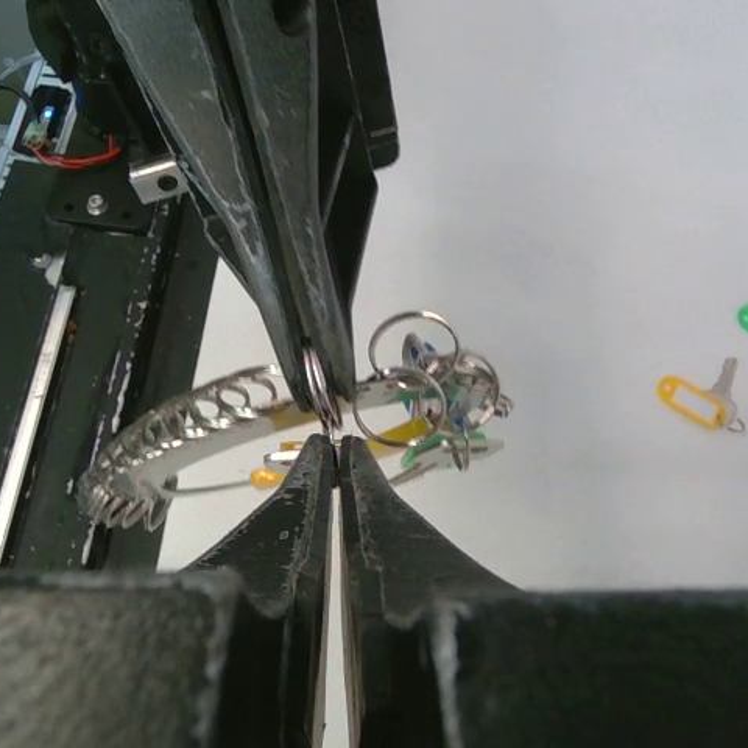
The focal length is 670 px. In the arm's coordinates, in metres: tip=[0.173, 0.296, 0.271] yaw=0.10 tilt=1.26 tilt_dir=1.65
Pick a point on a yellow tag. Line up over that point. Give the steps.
Yellow tag: pixel (694, 401)
Where the gripper would land: (316, 565)
Error right in the image ≈ 0.257 m
Error up in the image ≈ 0.108 m
Image right, in the arm's axes = (cos(yaw), sin(yaw)) = (cos(0.10), sin(0.10)) = (0.995, 0.100)
Image up, in the arm's axes = (-sin(yaw), cos(yaw)) = (-0.100, 0.995)
Move = error right * image right + error up * image up = 0.257 * (0.995, 0.100) + 0.108 * (-0.100, 0.995) = (0.245, 0.133) m
New position = tip + move = (0.173, 0.296) + (0.245, 0.133) = (0.418, 0.429) m
Length of the move = sqrt(0.245^2 + 0.133^2) = 0.279 m
Lined up to begin with (within 0.02 m)? 0.279 >= 0.02, so no
